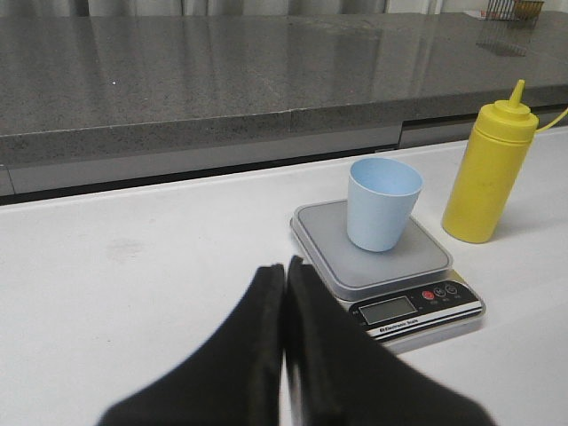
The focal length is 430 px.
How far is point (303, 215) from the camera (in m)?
0.52
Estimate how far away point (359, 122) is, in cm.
69.3
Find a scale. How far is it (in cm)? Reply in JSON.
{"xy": [403, 293], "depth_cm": 44.7}
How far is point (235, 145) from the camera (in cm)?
64.3
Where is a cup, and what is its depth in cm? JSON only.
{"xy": [385, 186], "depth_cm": 48.2}
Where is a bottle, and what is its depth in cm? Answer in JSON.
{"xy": [506, 124], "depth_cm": 46.2}
